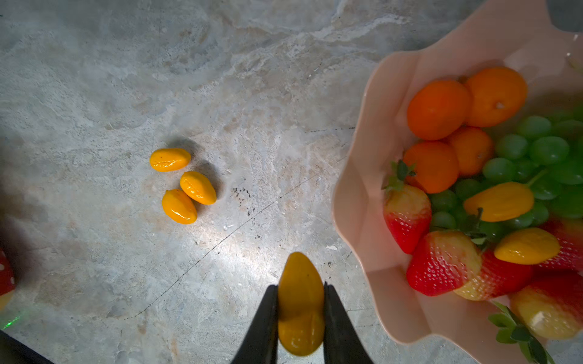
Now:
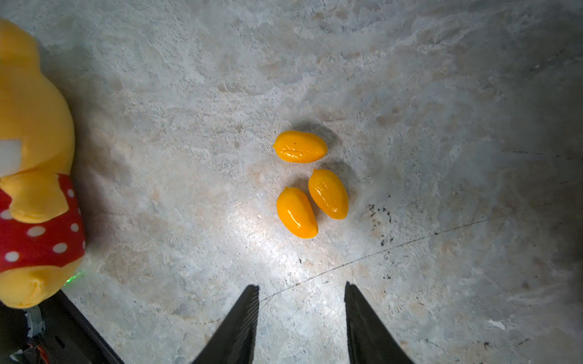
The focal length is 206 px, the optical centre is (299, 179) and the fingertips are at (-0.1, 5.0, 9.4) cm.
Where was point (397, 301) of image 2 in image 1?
[268, 252]
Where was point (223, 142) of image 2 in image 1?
[118, 168]
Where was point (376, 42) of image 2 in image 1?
[210, 76]
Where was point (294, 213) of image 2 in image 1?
[175, 208]
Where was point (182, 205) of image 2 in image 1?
[95, 226]
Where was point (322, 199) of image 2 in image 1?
[192, 192]
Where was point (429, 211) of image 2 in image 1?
[272, 183]
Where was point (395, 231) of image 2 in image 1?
[255, 202]
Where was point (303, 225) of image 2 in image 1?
[184, 215]
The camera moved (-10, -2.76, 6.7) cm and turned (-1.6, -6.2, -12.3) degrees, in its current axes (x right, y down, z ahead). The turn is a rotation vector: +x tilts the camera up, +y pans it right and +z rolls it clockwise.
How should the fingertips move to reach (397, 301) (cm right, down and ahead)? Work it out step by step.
In image 1: (268, 252)
Lens distortion: small
Without the rotation = (268, 252) rotated by (1.6, 6.2, 12.3) degrees = (277, 239)
Disparity in x = 277 - 397 = -120 px
Pixels from centre = 277 - 299 = -22 px
Depth = (focal length * move right - pixels from centre * move ahead) / disparity = (206 * (-10) - (-22) * 6.7) / (-120) = (-2060 - (-147.4)) / (-120) = -1912.6 / (-120) = 15.9 cm
Right of the camera: about 7.5 cm
Down from the camera: about 8.9 cm
Offset = (right, down, depth) - fingertips = (7.5, 8.9, 15.9) - (-0.1, 5.0, 9.4) = (7.6, 3.9, 6.5) cm
Is that point where the fingertips would close? no
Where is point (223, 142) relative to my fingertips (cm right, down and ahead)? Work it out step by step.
In image 1: (118, 168)
Lens distortion: small
Without the rotation = (118, 168) rotated by (1.6, 6.2, 12.3) degrees = (160, 130)
Disparity in x = 160 - 223 = -63 px
Pixels from centre = 160 - 299 = -139 px
Depth = (focal length * move right - pixels from centre * move ahead) / disparity = (206 * (-10) - (-139) * 6.7) / (-63) = (-2060 - (-931.3)) / (-63) = -1128.7 / (-63) = 17.9 cm
Right of the camera: about -6.6 cm
Down from the camera: about -3.0 cm
Offset = (right, down, depth) - fingertips = (-6.6, -3.0, 17.9) - (-0.1, 5.0, 9.4) = (-6.5, -8.0, 8.5) cm
Is that point where the fingertips would close? no
